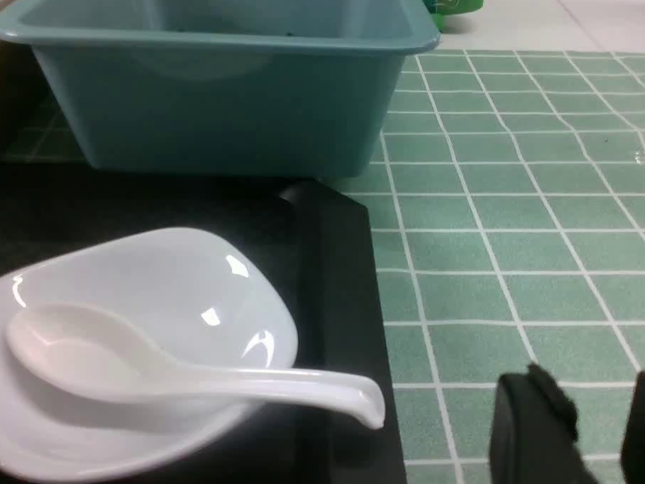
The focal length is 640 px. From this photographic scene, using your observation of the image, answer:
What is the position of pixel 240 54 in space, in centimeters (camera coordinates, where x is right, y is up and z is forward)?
(-4.1, 9.4, 32.6)

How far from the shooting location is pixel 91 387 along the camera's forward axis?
0.850ft

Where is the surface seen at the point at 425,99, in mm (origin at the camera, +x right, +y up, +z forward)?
(85, 117, 528)

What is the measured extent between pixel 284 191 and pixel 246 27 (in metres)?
0.262

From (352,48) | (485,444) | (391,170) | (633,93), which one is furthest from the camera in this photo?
(633,93)

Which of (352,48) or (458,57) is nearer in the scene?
(352,48)

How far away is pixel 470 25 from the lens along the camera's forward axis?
681mm

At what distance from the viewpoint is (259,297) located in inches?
11.11

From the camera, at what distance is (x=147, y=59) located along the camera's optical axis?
0.329m

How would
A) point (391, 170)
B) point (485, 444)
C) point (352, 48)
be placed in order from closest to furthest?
point (485, 444), point (352, 48), point (391, 170)

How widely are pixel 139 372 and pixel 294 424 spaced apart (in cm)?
6.7

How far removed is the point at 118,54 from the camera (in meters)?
0.327

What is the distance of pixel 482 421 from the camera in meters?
0.272

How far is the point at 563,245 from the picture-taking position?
375 millimetres

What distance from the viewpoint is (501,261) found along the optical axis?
0.360m

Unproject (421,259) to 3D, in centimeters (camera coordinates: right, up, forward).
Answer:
(5.5, -1.0, 35.9)

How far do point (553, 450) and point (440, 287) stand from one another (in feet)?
0.841

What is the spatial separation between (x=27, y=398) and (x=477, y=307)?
0.210m

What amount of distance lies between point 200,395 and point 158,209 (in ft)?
0.569

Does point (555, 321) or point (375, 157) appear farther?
point (375, 157)

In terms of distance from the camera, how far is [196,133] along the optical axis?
14.55 inches

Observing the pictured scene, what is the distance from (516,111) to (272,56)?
263 millimetres

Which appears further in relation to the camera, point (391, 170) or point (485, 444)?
point (391, 170)
